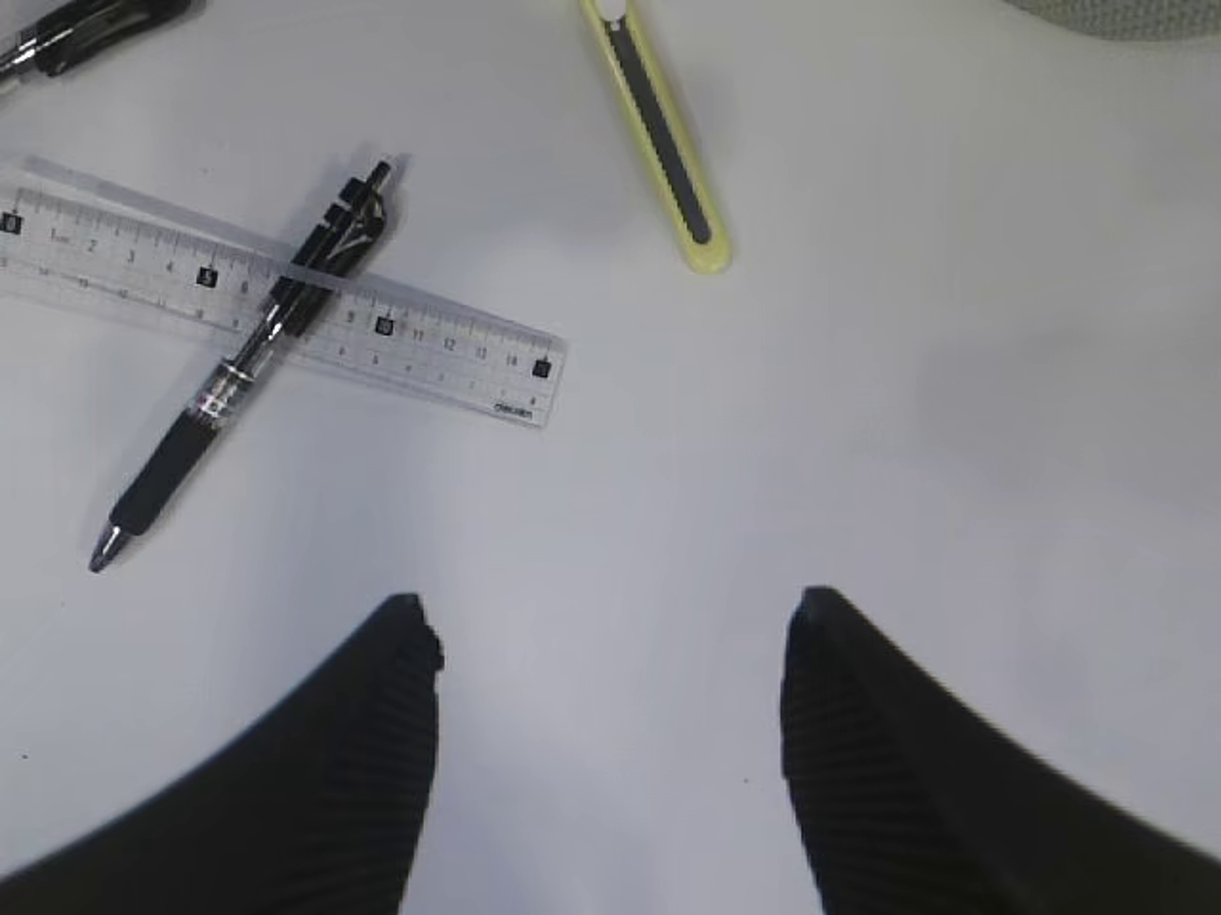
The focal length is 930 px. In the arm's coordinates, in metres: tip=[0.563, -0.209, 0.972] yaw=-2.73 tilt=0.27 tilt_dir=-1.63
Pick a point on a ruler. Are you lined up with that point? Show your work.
Ruler: pixel (124, 265)
Spot straight below the gripper: (521, 399)
Offset right in the image ≈ -0.110 m
Offset up in the image ≈ 0.041 m
Image right, in the arm's axes = (cos(yaw), sin(yaw)) = (cos(-2.73), sin(-2.73)) = (-0.916, -0.400)
Image up, in the arm's axes = (-sin(yaw), cos(yaw)) = (0.400, -0.916)
Move = offset right × image right + offset up × image up = -0.110 × (-0.916, -0.400) + 0.041 × (0.400, -0.916) = (0.117, 0.006) m
Target = tip + move = (0.563, -0.209) + (0.117, 0.006) = (0.680, -0.203) m
Length of the move = √(0.117² + 0.006²) = 0.117 m
Lined up (within 0.02 m)? 0.117 ≥ 0.02, so no
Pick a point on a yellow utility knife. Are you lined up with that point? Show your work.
Yellow utility knife: pixel (651, 109)
Spot straight below the gripper: (521, 399)
Offset right in the image ≈ 0.041 m
Offset up in the image ≈ 0.089 m
Image right, in the arm's axes = (cos(yaw), sin(yaw)) = (cos(-2.73), sin(-2.73)) = (-0.916, -0.400)
Image up, in the arm's axes = (-sin(yaw), cos(yaw)) = (0.400, -0.916)
Move = offset right × image right + offset up × image up = 0.041 × (-0.916, -0.400) + 0.089 × (0.400, -0.916) = (-0.002, -0.098) m
Target = tip + move = (0.563, -0.209) + (-0.002, -0.098) = (0.561, -0.307) m
Length of the move = √((-0.002)² + (-0.098)²) = 0.098 m
Lined up (within 0.02 m)? 0.098 ≥ 0.02, so no
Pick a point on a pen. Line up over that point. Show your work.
Pen: pixel (350, 229)
Spot straight below the gripper: (521, 399)
Offset right in the image ≈ -0.050 m
Offset up in the image ≈ 0.052 m
Image right, in the arm's axes = (cos(yaw), sin(yaw)) = (cos(-2.73), sin(-2.73)) = (-0.916, -0.400)
Image up, in the arm's axes = (-sin(yaw), cos(yaw)) = (0.400, -0.916)
Move = offset right × image right + offset up × image up = -0.050 × (-0.916, -0.400) + 0.052 × (0.400, -0.916) = (0.067, -0.028) m
Target = tip + move = (0.563, -0.209) + (0.067, -0.028) = (0.630, -0.237) m
Length of the move = √(0.067² + (-0.028)²) = 0.073 m
Lined up before moving (within 0.02 m)? 0.073 ≥ 0.02, so no
